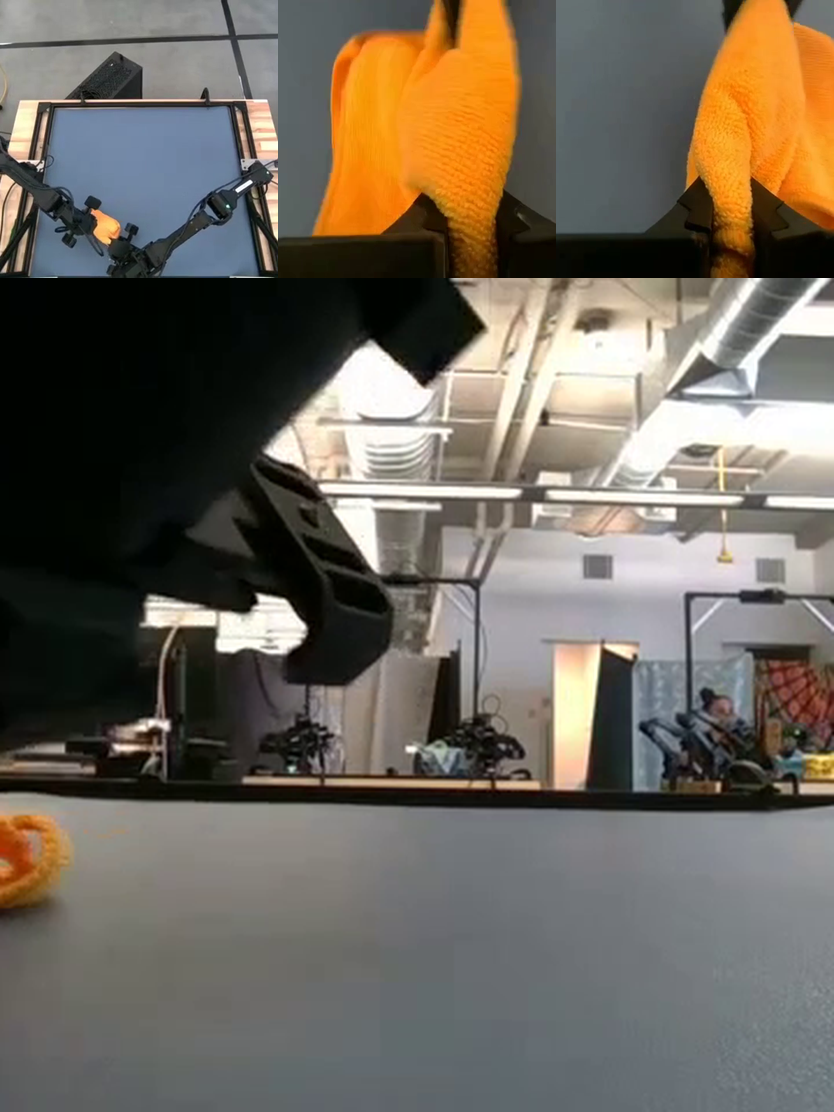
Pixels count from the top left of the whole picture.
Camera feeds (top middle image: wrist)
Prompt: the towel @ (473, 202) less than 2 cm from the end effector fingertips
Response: nope

